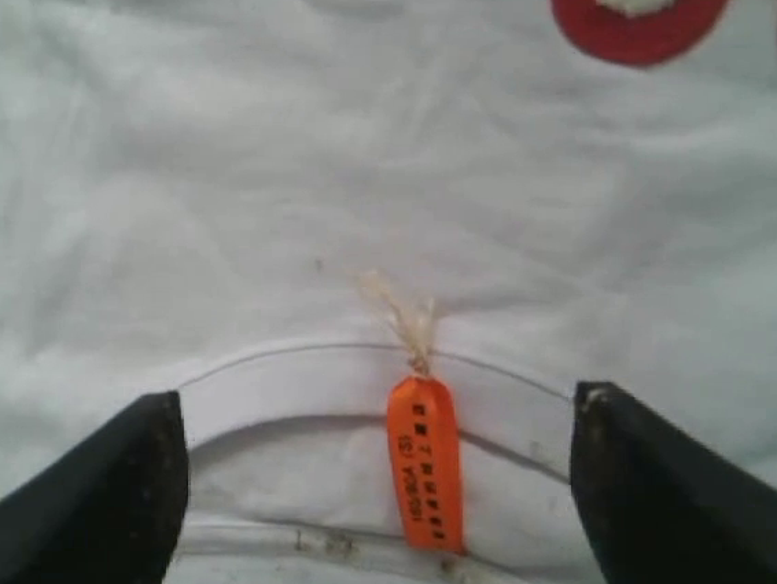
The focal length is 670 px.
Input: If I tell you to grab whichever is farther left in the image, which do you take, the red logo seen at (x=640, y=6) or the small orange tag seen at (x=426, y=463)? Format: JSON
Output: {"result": "the small orange tag"}
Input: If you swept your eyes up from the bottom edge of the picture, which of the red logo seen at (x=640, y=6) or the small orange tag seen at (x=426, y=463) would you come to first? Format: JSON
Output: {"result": "the small orange tag"}
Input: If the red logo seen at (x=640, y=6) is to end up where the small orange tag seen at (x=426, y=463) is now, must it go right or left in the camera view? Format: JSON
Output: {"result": "left"}
